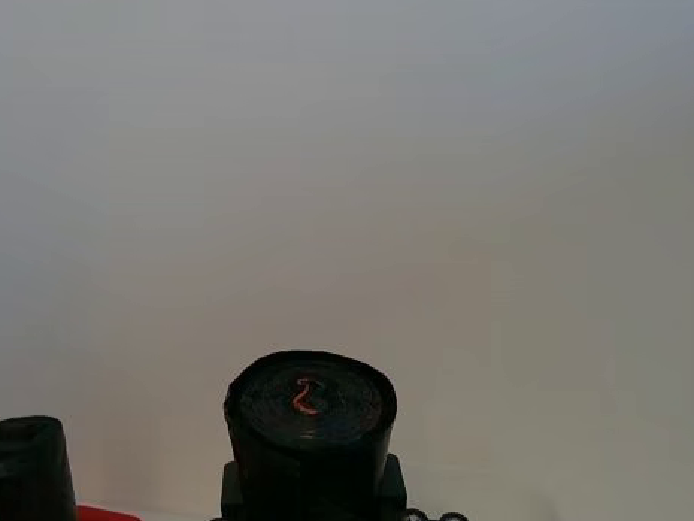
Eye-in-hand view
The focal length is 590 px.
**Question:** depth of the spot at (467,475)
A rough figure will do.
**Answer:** 380mm

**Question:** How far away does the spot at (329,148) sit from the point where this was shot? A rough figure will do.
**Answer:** 405mm

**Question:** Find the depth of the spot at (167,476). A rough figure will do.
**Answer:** 482mm

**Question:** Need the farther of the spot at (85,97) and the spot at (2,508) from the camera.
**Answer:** The spot at (85,97)

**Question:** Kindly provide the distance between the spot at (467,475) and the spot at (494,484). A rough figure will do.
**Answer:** 17mm

